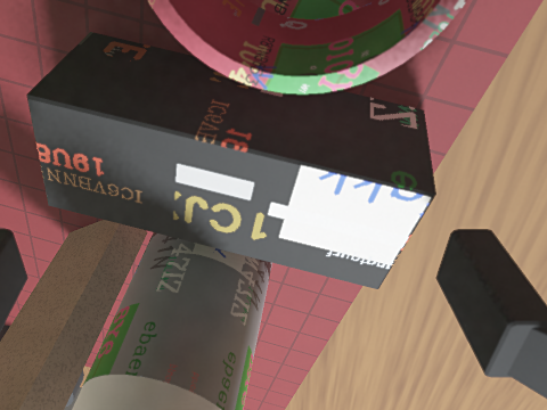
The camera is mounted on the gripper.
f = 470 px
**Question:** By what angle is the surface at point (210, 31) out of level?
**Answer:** 89°

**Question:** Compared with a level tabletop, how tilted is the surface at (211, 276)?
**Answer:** 90°

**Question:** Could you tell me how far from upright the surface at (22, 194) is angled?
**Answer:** 90°

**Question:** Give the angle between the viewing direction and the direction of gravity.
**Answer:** 44°

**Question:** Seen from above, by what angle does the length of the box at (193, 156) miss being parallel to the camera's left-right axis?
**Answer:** 11°

